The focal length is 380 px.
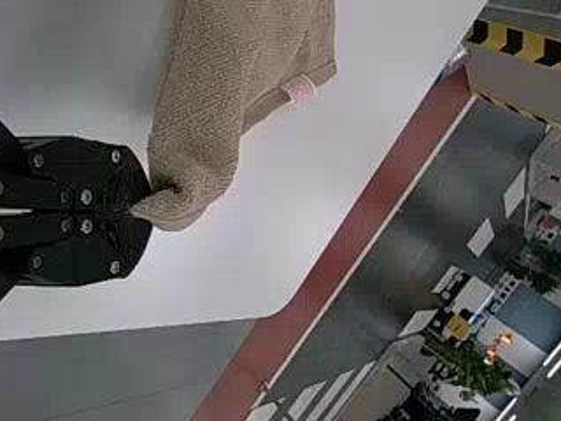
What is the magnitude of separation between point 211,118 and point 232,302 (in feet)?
0.956

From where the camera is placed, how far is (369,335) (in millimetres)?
4828

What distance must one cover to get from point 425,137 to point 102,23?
270.1cm

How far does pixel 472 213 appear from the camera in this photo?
511.3cm

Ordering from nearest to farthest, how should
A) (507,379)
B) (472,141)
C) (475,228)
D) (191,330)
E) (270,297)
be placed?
(270,297), (191,330), (472,141), (475,228), (507,379)

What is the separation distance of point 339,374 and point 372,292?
1593 mm

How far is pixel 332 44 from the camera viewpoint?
1.074 feet

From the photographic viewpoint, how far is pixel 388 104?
0.460m

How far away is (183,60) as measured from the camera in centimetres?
22.6

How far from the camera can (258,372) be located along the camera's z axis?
2948 millimetres

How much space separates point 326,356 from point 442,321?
476.5 centimetres

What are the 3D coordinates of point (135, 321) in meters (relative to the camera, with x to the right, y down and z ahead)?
(-0.138, 0.106, 0.363)

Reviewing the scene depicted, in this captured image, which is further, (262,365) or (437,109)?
(262,365)

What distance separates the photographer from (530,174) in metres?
6.431

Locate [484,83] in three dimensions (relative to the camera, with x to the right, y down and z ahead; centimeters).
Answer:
(134.1, -83.5, 247.5)

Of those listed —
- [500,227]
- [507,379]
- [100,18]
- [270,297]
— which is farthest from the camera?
[507,379]

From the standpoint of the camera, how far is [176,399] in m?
2.326

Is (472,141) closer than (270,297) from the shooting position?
No

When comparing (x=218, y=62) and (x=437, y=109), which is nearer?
(x=218, y=62)

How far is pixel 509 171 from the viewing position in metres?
5.193

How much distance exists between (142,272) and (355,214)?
2.292 m

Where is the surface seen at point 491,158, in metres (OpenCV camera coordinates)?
(2.365, -0.579, 4.231)

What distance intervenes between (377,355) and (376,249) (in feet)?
10.837
